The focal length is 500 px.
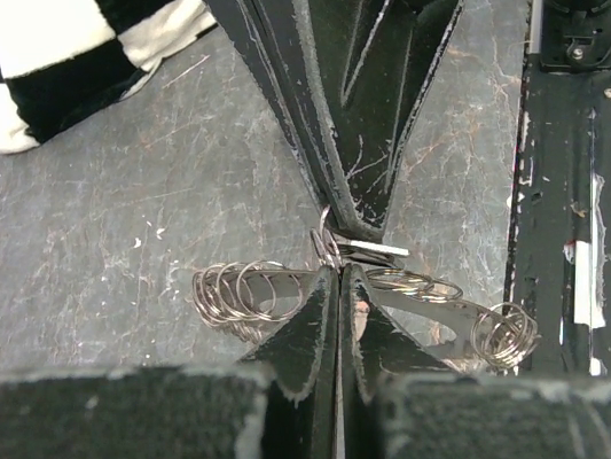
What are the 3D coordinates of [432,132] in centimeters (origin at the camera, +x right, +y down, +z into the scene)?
(12.5, -9.5, 47.4)

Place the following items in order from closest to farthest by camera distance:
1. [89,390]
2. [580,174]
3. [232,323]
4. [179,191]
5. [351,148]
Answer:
1. [89,390]
2. [351,148]
3. [232,323]
4. [580,174]
5. [179,191]

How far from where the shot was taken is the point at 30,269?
530mm

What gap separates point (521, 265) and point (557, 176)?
93 mm

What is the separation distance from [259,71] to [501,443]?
118 millimetres

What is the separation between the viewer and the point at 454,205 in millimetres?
432

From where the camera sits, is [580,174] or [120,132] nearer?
[580,174]

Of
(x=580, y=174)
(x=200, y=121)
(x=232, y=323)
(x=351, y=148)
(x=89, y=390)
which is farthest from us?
(x=200, y=121)

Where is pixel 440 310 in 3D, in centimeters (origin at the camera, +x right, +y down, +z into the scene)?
(4.7, 2.8, 16.7)

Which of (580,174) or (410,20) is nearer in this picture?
(410,20)

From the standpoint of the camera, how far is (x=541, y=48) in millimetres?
477

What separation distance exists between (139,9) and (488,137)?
15.84 inches

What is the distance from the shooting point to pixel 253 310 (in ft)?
0.581

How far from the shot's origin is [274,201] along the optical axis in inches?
19.17

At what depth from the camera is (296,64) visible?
0.122 metres

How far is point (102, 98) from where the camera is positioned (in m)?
0.604

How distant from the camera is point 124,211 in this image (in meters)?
0.532

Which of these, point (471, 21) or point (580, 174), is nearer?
point (580, 174)

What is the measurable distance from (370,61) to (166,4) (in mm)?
512

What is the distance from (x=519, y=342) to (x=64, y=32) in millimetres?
555

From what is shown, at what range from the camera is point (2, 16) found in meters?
0.547

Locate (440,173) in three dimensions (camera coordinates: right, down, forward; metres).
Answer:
(0.126, -0.052, 0.451)

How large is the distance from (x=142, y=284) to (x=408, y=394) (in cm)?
48.0
